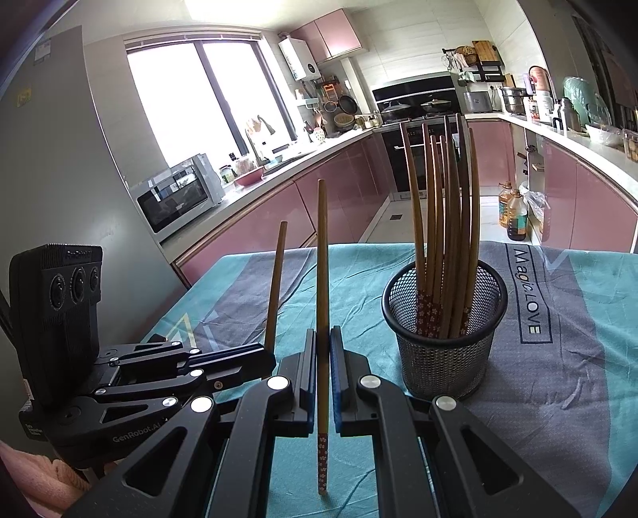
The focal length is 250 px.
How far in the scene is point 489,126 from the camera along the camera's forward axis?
1423 mm

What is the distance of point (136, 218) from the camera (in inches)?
19.80

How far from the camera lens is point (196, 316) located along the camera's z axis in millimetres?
433

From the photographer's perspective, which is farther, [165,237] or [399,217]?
[399,217]

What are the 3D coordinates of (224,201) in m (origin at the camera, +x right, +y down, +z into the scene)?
(-0.430, -0.337, 1.010)

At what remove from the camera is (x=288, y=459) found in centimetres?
17.4

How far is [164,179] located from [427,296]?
100.0 cm

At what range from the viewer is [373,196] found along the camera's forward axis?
2.066 metres

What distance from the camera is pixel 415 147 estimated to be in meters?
1.925

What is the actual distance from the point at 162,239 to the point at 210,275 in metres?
0.471

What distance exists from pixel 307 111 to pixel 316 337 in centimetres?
257.6

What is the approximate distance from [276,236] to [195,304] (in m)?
0.645

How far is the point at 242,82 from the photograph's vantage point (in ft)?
5.244

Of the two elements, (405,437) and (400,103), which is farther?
(400,103)

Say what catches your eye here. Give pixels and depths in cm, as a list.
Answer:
- holder [445,343]: 12.0 cm

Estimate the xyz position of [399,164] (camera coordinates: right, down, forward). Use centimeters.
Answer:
(77.2, -108.1, 212.5)

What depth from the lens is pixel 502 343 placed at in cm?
18.5

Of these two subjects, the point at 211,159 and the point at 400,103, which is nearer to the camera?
the point at 211,159
